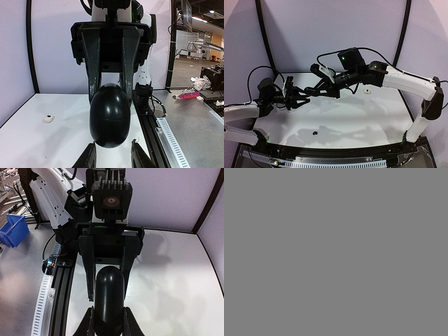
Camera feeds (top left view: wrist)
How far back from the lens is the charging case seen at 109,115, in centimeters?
Estimated at 6.4cm.
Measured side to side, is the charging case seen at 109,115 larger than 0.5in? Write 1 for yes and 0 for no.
1
